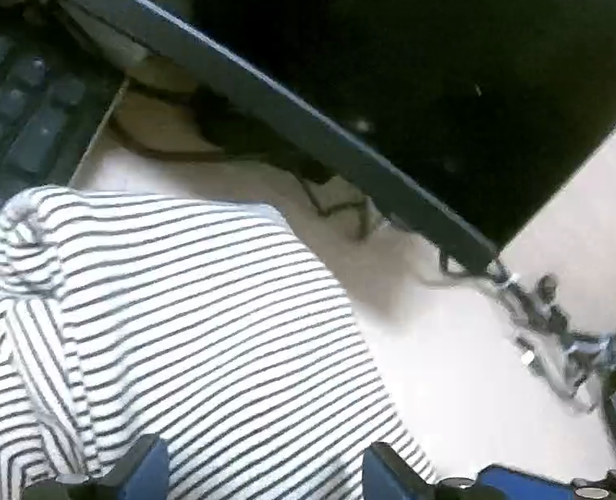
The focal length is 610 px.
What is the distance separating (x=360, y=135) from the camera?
9.71 inches

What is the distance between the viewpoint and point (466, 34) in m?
0.226

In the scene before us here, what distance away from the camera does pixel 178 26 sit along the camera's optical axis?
21.6 cm

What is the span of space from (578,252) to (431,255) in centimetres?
15.7

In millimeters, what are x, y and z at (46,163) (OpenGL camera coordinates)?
(-95, 33, -208)

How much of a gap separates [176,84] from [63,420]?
11.37 inches

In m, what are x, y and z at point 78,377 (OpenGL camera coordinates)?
(-0.056, -0.030, -0.138)

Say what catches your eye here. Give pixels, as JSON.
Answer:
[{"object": "striped garment", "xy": [195, 357]}]

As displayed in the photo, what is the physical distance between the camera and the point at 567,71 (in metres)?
0.233

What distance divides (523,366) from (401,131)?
0.311 metres

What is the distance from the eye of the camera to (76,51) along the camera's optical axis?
0.247 meters

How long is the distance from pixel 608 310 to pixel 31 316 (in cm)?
57.5

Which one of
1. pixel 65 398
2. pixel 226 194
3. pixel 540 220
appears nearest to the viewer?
pixel 65 398

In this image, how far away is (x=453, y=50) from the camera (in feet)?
0.752

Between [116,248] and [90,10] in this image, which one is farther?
[90,10]

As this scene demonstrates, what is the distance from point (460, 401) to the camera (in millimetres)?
374

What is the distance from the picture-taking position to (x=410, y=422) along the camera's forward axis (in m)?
0.322

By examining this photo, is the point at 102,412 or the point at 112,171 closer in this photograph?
the point at 102,412
